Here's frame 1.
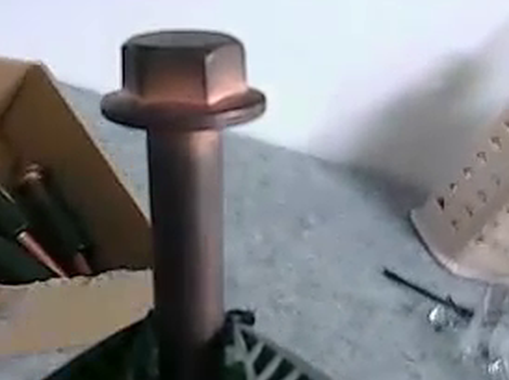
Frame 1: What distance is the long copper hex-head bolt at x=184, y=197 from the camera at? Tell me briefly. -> Approximately 0.107 meters.
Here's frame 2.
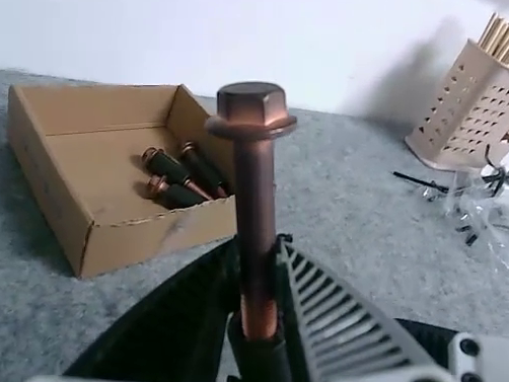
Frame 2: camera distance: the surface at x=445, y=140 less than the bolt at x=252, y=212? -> no
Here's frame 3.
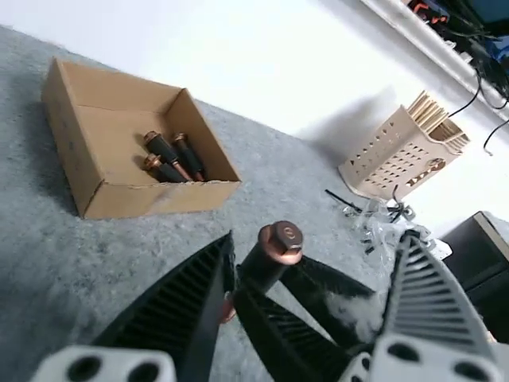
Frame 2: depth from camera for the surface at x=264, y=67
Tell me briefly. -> Roughly 0.547 meters.
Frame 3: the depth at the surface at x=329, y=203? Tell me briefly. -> Depth: 0.571 meters.
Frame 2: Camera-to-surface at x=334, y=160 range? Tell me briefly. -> Estimated at 0.528 meters.
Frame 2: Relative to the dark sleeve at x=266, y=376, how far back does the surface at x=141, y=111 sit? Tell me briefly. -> I'd say 0.291 meters.
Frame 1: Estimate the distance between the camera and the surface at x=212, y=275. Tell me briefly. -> Close to 0.114 meters.
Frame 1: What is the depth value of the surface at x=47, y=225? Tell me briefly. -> Its depth is about 0.400 meters.
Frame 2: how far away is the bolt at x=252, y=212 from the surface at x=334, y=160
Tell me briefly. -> My estimate is 0.430 meters.
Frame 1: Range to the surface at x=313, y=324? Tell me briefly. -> Somewhere near 0.487 meters.
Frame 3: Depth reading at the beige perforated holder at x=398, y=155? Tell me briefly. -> The depth is 0.609 meters.
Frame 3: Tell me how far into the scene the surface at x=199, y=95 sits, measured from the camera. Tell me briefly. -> Its depth is about 0.541 meters.
